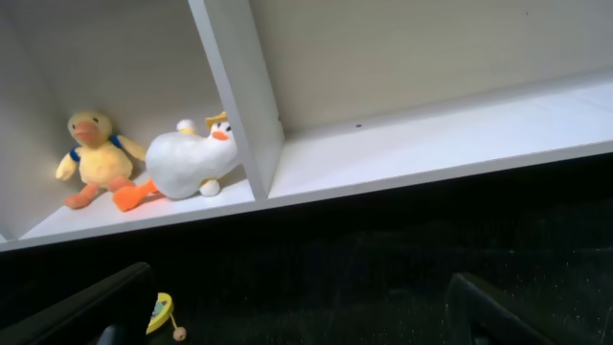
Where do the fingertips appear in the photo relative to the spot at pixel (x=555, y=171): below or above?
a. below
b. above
a. below
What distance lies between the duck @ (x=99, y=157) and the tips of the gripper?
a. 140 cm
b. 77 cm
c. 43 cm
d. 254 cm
c. 43 cm
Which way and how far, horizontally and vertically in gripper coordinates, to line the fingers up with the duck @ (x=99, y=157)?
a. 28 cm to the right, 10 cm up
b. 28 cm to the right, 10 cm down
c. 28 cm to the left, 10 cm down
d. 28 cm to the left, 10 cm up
c. 28 cm to the left, 10 cm down
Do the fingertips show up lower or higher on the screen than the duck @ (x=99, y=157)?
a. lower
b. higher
a. lower
